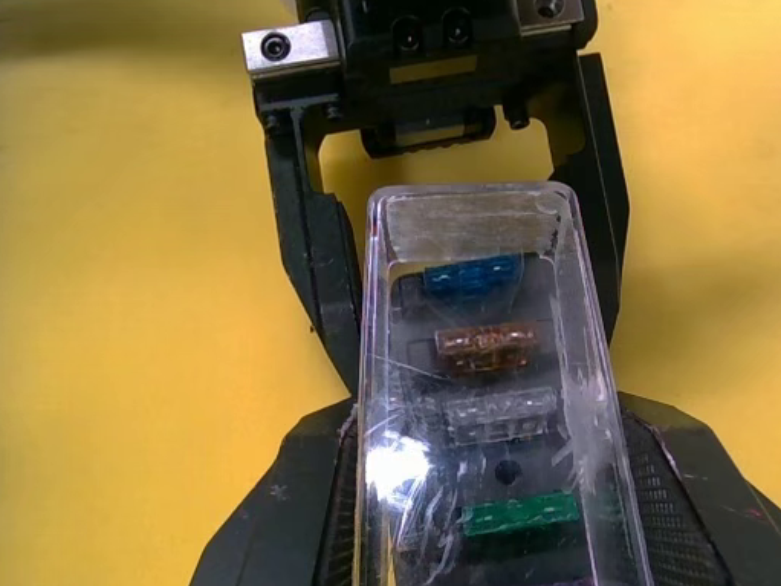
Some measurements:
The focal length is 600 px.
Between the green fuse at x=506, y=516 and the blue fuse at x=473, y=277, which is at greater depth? the blue fuse
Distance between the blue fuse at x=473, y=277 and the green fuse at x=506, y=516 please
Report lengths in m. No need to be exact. 0.04 m
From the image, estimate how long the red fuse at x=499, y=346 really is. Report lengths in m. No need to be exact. 0.02 m
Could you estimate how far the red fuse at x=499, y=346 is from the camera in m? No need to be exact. 0.10 m
